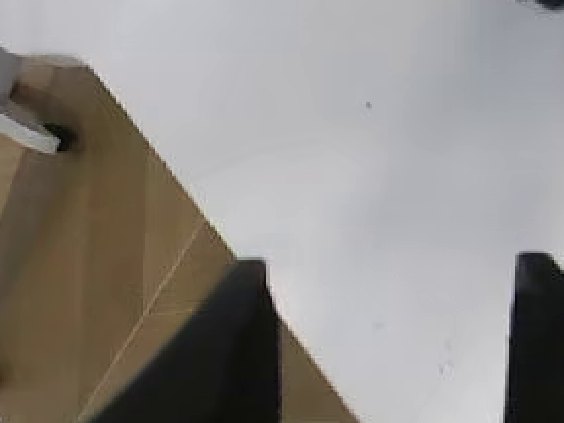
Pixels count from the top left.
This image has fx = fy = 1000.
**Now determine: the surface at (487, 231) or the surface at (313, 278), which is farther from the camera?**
surface at (313, 278)

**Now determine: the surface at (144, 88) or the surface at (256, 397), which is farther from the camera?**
surface at (144, 88)

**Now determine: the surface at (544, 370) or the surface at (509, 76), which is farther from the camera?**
surface at (509, 76)

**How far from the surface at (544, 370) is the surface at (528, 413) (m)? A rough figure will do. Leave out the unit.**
0.01

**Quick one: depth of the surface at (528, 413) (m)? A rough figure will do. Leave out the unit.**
0.10

